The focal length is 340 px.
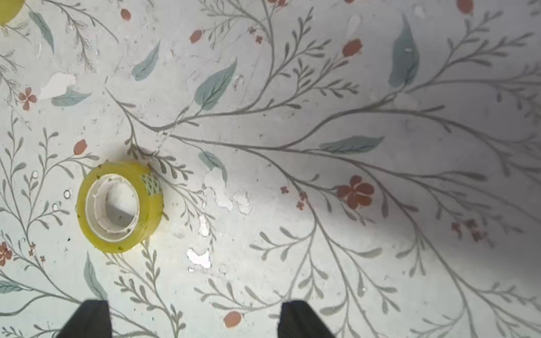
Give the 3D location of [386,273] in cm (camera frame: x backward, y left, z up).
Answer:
(-18.8, -5.2, -4.5)

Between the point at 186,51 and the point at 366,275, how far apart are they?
144 mm

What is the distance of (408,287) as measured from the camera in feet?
0.615

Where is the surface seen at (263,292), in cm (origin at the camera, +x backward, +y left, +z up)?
(-19.6, 0.6, -6.1)

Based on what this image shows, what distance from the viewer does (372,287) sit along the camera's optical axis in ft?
0.621

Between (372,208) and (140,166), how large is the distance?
125mm

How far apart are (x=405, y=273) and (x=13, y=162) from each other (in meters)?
0.247

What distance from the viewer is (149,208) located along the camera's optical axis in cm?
18.2

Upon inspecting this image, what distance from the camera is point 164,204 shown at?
0.199 metres

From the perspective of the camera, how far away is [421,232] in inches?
7.28

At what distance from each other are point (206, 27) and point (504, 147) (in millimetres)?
151

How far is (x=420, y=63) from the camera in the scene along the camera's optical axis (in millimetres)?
178

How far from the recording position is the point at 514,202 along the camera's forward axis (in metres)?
0.180

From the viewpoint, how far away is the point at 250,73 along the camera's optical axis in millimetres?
187

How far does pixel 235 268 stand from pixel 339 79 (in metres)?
0.109

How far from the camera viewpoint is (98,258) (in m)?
0.208

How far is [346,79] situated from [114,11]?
0.472ft

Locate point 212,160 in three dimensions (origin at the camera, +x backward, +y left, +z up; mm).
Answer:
(-194, 34, 5)
